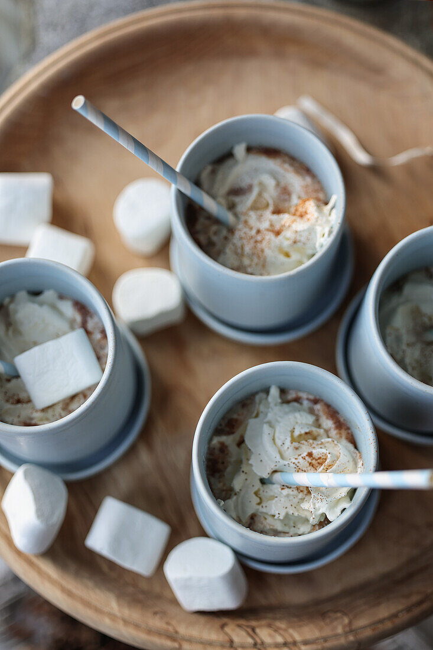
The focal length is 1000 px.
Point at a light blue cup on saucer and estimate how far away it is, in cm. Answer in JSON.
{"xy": [246, 288], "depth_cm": 45.9}
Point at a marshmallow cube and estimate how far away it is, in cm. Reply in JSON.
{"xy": [58, 369], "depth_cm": 46.0}
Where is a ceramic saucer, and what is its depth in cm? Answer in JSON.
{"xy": [292, 327], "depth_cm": 51.4}
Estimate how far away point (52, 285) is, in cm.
47.8
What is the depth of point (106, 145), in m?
0.543
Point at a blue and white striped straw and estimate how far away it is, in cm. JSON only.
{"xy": [153, 160], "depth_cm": 43.5}
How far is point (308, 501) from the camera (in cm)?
44.4
